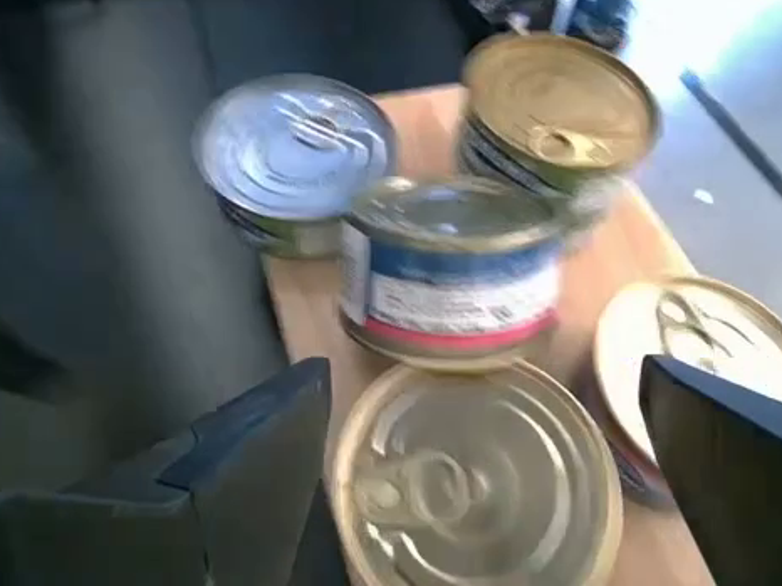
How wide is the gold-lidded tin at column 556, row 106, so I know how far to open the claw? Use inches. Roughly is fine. Just about 3 in.
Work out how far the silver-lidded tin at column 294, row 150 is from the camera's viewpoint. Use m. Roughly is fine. That's 0.24 m.
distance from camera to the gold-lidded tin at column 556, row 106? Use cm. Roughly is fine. The camera is 23 cm from the gold-lidded tin at column 556, row 106.
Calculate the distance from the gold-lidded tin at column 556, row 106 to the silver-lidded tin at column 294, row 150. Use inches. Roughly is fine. I get 5 in.
